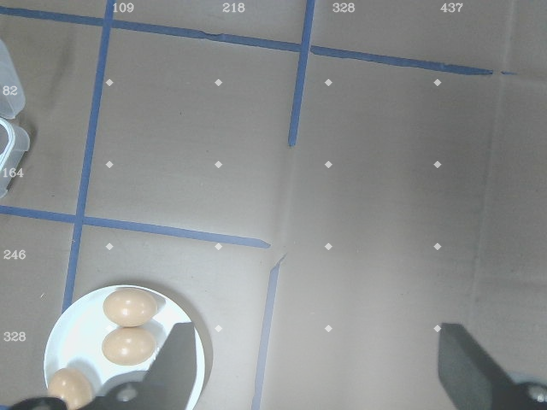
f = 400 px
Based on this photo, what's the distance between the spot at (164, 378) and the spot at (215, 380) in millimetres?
About 389 mm, straight-line.
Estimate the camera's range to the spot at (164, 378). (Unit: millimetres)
I'd estimate 109 mm.
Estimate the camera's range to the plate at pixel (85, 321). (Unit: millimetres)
Looks like 460 mm.
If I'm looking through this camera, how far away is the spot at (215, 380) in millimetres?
About 463 mm.
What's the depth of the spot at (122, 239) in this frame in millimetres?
468 mm, roughly.
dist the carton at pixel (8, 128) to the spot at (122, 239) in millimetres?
Around 174 mm.
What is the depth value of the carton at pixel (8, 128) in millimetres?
About 440 mm.
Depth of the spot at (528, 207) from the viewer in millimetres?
The spot at (528, 207) sits about 461 mm away.
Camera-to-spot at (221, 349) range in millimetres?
The spot at (221, 349) sits about 463 mm away.
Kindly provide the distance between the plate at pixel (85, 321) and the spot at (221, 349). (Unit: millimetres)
~161 mm
